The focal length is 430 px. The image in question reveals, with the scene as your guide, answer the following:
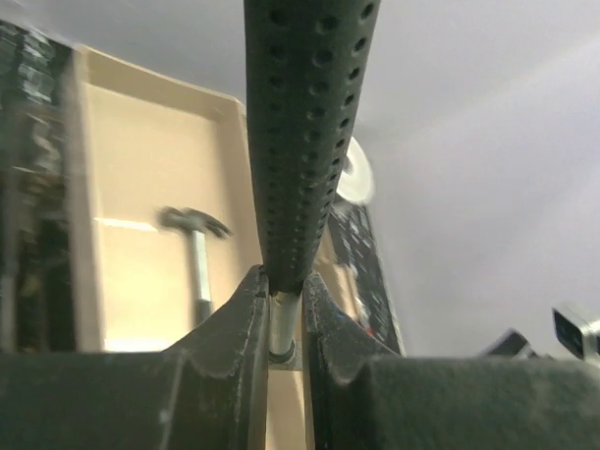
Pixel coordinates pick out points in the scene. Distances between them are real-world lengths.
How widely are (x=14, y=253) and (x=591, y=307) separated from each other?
2.924ft

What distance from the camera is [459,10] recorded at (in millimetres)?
687

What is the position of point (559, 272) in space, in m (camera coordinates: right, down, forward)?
(0.485, 0.089, 0.796)

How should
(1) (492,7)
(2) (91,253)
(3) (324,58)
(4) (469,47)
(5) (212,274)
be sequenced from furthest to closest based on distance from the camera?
(4) (469,47) → (1) (492,7) → (5) (212,274) → (2) (91,253) → (3) (324,58)

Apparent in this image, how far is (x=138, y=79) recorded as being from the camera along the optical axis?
0.385 metres

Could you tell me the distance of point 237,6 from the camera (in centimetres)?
60.4

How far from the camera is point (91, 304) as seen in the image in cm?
28.9

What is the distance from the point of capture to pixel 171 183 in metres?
0.399

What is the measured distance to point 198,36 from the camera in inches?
25.27

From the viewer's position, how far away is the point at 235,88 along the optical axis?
764mm

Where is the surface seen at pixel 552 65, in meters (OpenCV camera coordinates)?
(0.497, -0.315, 0.837)

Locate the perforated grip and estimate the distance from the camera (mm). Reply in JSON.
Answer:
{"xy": [305, 133], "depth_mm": 79}

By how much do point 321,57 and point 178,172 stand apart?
0.365 m

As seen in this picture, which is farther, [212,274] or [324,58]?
[212,274]

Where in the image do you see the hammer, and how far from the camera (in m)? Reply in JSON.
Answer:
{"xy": [195, 249], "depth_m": 0.386}

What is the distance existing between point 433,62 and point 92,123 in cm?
64.9

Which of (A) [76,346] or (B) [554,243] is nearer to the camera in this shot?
(A) [76,346]

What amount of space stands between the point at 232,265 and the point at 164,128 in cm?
15.1

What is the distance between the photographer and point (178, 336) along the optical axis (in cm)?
35.0
